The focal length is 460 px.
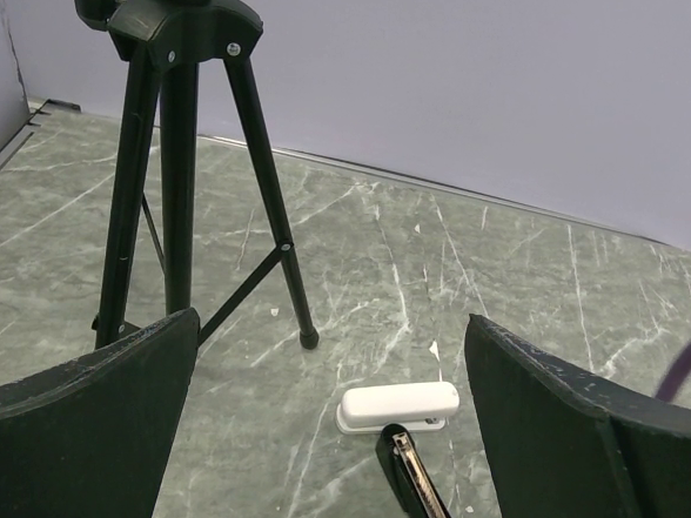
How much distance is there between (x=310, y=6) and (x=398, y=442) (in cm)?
51.0

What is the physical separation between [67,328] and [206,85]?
1.221 feet

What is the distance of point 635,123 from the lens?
65.8cm

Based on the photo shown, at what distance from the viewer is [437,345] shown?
0.504 m

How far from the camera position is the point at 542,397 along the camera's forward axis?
89 millimetres

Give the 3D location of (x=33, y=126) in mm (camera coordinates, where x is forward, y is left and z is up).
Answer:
(599, 406, 173)

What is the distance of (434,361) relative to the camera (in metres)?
0.488

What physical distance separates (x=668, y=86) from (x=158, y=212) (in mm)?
683

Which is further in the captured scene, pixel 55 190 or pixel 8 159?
pixel 8 159

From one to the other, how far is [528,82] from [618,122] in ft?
0.512

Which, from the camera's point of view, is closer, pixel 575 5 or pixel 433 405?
pixel 433 405

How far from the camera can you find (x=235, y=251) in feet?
1.715

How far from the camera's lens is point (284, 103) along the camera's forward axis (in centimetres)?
66.0

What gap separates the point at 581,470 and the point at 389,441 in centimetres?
33.1

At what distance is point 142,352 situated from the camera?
11.0 cm

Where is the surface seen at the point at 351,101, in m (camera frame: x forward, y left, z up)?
(0.655, -0.009, 0.222)

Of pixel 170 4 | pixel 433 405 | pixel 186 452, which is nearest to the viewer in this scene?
pixel 170 4

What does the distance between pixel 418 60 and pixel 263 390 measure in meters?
0.462

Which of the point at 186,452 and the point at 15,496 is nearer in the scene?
the point at 15,496

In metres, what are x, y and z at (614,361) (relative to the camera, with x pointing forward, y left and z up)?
(0.559, -0.332, -0.126)

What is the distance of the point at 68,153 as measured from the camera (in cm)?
56.2

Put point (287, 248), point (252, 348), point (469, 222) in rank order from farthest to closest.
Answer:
point (469, 222), point (252, 348), point (287, 248)

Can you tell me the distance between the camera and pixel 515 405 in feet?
0.339
